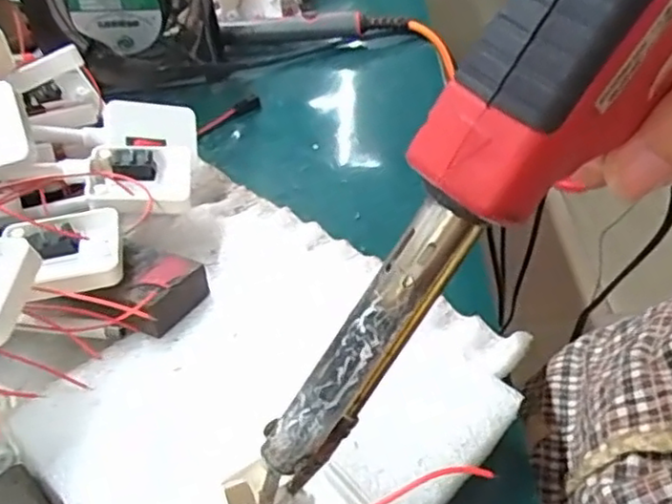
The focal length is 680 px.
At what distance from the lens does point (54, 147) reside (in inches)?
13.52

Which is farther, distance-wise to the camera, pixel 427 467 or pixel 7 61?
pixel 7 61

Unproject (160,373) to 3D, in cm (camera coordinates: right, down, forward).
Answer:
(-6.7, 4.6, 26.0)

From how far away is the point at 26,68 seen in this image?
34.1cm

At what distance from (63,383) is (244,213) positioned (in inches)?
5.40

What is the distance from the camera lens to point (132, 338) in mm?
275

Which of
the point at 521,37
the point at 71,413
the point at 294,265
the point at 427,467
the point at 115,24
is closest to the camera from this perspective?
the point at 521,37

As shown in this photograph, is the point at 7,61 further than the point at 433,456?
Yes

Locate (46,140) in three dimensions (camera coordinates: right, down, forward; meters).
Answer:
(-0.146, -0.056, 0.342)

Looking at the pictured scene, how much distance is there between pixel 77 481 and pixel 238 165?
22.3 centimetres

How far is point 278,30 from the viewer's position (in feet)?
1.692

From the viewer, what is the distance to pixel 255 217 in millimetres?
358

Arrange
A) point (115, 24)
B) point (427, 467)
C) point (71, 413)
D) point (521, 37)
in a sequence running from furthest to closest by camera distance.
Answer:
1. point (115, 24)
2. point (71, 413)
3. point (427, 467)
4. point (521, 37)

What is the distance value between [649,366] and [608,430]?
0.038 meters

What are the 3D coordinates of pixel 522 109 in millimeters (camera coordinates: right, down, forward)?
(38, -29, 140)

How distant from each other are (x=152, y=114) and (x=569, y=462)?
27.6 centimetres

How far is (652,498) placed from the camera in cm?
24.2

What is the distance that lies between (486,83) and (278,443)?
104 millimetres

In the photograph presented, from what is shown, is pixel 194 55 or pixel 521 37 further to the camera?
pixel 194 55

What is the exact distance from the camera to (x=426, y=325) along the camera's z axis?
0.962ft

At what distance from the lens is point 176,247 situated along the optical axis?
1.103 feet

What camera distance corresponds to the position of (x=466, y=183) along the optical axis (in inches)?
5.81

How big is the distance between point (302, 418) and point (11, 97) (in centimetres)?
21.4
